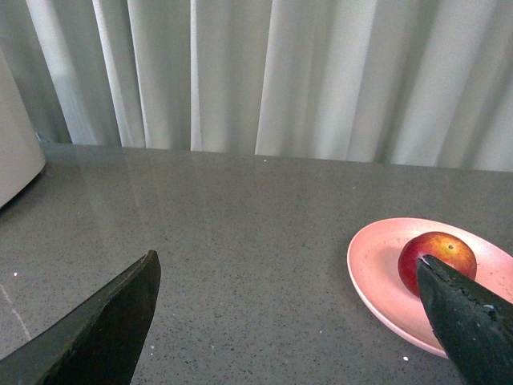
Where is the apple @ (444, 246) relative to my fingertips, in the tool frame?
206 mm right, 160 mm down and 208 mm forward
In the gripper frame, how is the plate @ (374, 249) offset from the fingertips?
162 mm right, 224 mm down and 282 mm forward
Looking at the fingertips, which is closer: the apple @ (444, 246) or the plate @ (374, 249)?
the apple
